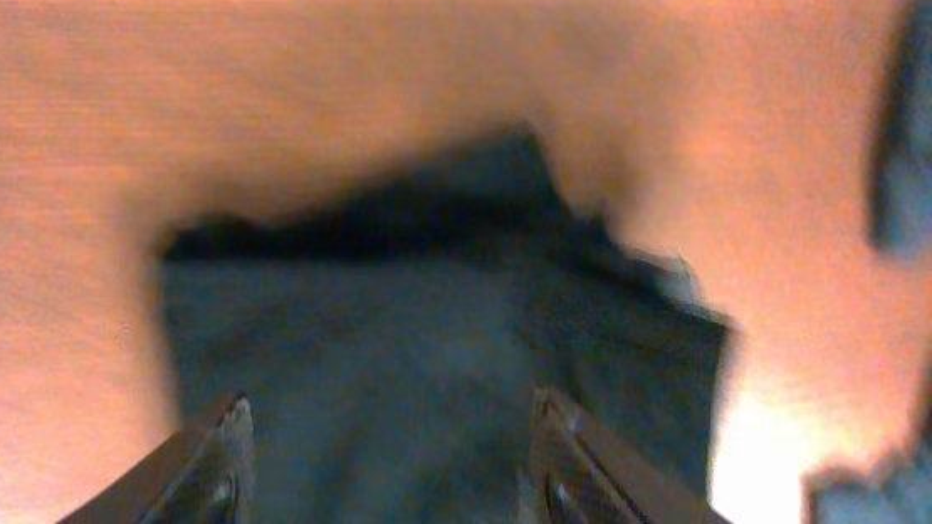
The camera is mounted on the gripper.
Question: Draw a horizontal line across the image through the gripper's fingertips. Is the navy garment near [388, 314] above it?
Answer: yes

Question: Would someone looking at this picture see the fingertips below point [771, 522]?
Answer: no

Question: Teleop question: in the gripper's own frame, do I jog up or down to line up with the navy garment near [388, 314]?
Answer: down

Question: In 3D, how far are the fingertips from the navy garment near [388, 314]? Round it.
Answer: 20 cm

